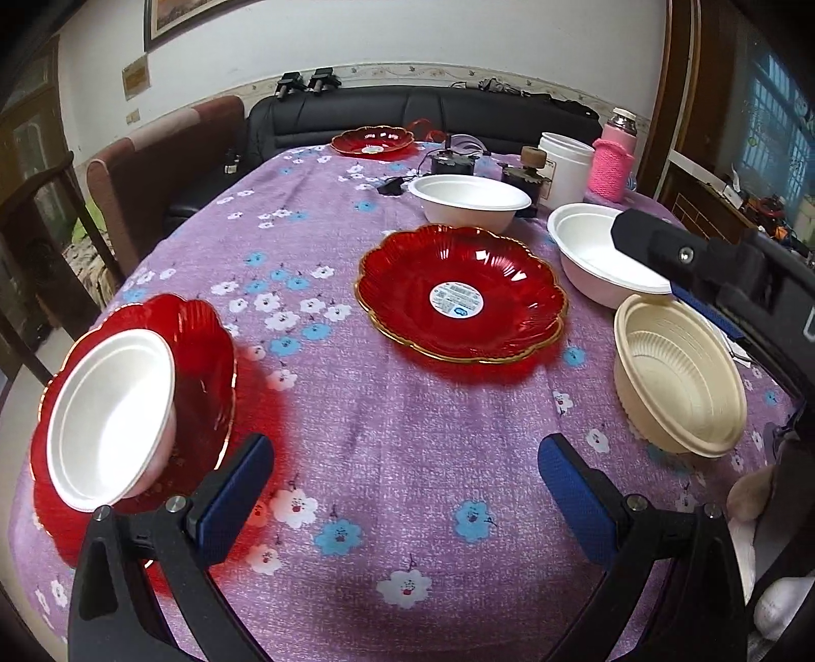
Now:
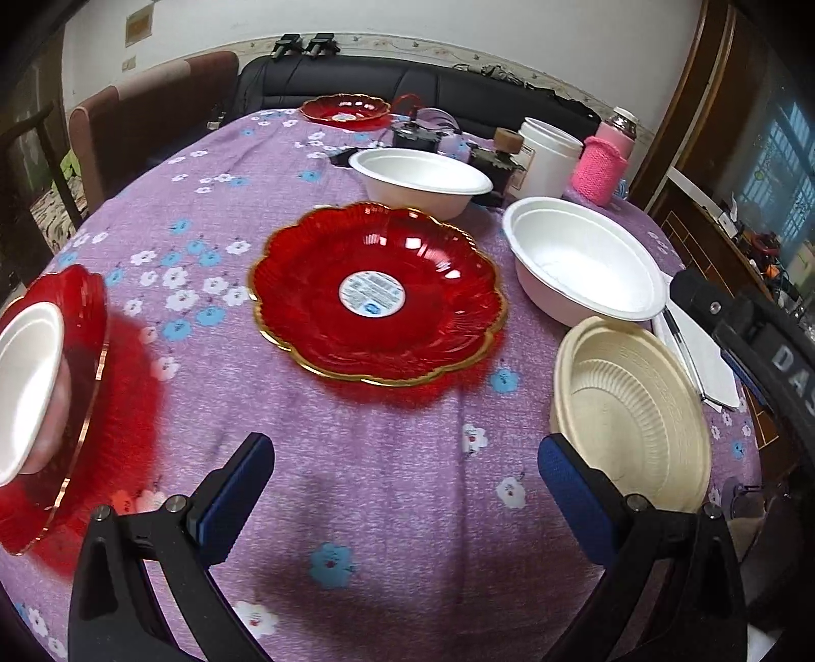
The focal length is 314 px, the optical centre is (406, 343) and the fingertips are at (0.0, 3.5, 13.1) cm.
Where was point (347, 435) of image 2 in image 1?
[466, 411]
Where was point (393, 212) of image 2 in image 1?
[456, 231]
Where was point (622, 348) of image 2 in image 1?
[659, 319]
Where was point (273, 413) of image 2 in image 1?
[401, 402]
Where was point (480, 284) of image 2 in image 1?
[542, 282]
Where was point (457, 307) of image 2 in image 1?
[528, 303]
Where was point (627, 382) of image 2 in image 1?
[668, 348]
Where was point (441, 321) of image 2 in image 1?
[517, 315]
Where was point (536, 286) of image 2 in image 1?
[584, 278]
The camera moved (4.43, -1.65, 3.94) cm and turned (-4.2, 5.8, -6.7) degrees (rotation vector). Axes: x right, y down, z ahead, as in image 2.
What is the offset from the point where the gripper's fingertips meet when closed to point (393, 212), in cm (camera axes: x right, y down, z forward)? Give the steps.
In image 1: (456, 231)
Lens distortion: too large to triangulate
Estimated depth ≈ 23.5 cm
Right of the camera ≈ -1.0 cm
Down from the camera ≈ -10.4 cm
Offset = (right, down, depth) - fingertips = (-1.0, -10.4, 23.5) - (0.0, 3.5, 13.1) = (-1.0, -13.9, 10.4) cm
Would the fingertips close on that exact spot? no
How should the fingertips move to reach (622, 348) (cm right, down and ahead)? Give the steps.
In image 1: (659, 319)
Lens distortion: significant, but it mostly cancels in the depth
With the camera's turn undone = (659, 319) rotated by (4.2, -5.8, 6.7) degrees = (614, 324)
Disparity in y = 324 - 348 = -24 px
Pixels from centre = 324 - 343 = -19 px
Depth = (focal length × move down - pixels from centre × move ahead) / disparity = (314 × (-1.65) - (-19) × 3.94) / (-24) = (-518.1 - (-74.86)) / (-24) = -443.24 / (-24) = 18.5 cm
Right of the camera ≈ 15.3 cm
Down from the camera ≈ 0.4 cm
Offset = (right, down, depth) - fingertips = (15.3, 0.4, 18.5) - (0.0, 3.5, 13.1) = (15.3, -3.1, 5.4) cm
Would the fingertips close on that exact spot? no
